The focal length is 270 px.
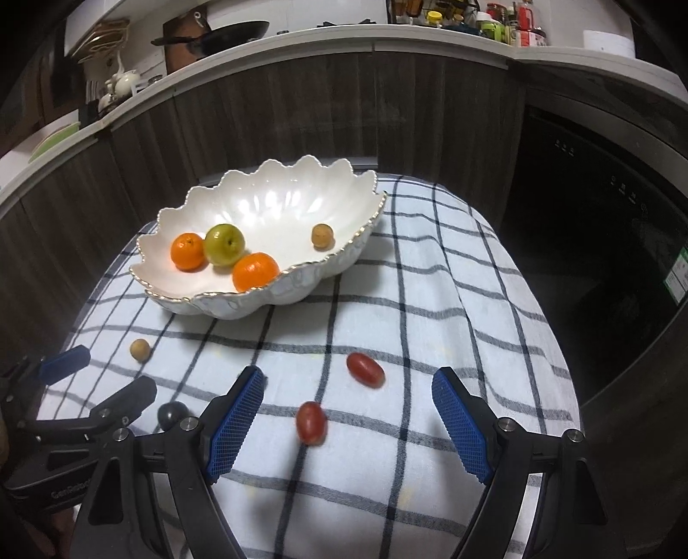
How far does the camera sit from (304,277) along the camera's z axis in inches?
7.16

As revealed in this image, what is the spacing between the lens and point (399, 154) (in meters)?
0.65

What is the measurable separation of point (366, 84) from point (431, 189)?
0.39 meters

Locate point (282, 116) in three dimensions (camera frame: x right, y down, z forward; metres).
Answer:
(-0.178, -0.485, 0.577)

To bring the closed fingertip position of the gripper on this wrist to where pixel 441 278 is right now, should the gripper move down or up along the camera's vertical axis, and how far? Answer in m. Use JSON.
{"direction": "up", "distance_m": 0.053}

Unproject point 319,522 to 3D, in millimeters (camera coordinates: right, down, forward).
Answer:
(-17, 133, 113)

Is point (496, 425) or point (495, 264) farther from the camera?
point (495, 264)

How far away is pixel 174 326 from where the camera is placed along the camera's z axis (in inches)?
9.11

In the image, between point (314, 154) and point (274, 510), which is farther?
point (314, 154)

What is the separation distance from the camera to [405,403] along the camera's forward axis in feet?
0.55

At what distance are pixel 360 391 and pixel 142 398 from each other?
14.4 centimetres

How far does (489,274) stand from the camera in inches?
9.44

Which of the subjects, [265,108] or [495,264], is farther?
[265,108]

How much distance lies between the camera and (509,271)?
237 millimetres

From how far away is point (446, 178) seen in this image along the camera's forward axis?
681 millimetres

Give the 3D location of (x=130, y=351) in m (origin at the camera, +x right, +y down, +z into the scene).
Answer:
(-0.217, 0.055, 0.192)

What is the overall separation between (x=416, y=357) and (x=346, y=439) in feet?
0.26

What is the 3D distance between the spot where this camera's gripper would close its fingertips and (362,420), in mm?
56

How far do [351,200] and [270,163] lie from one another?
15.8cm

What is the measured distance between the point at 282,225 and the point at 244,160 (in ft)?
1.70

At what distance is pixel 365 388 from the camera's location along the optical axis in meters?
0.18

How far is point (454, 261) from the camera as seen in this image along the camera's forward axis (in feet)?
0.84

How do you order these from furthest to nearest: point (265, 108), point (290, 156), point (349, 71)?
point (290, 156), point (265, 108), point (349, 71)

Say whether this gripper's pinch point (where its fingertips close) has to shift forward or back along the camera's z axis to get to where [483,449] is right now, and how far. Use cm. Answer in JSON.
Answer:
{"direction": "back", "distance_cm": 6.6}

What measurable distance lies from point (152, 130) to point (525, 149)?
3.676 feet

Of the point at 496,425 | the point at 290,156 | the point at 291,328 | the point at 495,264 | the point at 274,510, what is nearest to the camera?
the point at 496,425

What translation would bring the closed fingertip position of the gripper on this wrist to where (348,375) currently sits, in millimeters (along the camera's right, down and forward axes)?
(-1, 21, 58)
